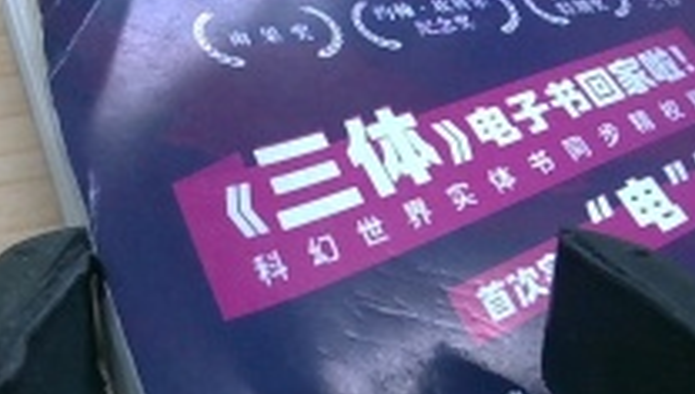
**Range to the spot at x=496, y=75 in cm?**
approximately 15.1 cm

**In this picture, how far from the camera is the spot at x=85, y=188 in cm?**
approximately 10.1 cm

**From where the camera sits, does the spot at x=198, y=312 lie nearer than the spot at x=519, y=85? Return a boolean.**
true

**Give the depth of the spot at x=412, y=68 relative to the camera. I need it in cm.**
approximately 14.5 cm

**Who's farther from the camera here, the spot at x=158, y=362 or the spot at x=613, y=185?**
the spot at x=613, y=185

